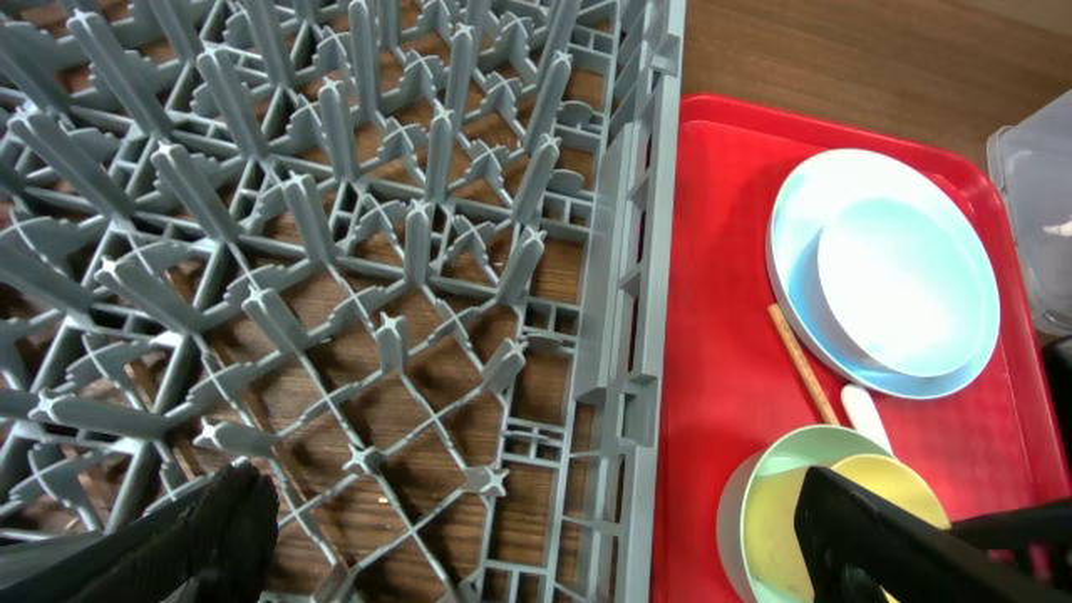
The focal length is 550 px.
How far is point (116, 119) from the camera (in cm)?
29.4
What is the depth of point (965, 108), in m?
0.477
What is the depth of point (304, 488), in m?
0.272
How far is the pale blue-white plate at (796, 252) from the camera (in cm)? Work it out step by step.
True size ≈ 18.4 cm
Edge pixels: (785, 179), (979, 373)
Size in the image = √((979 − 785)² + (373 − 179)²) = 274 px
Distance = focal length × true size / size in the image = 550 × 18.4 / 274 = 36.9 cm
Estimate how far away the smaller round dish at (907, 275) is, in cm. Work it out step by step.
True size ≈ 18.4 cm
Edge pixels: (785, 179), (979, 373)
Size in the image = √((979 − 785)² + (373 − 179)²) = 274 px
Distance = focal length × true size / size in the image = 550 × 18.4 / 274 = 36.9 cm
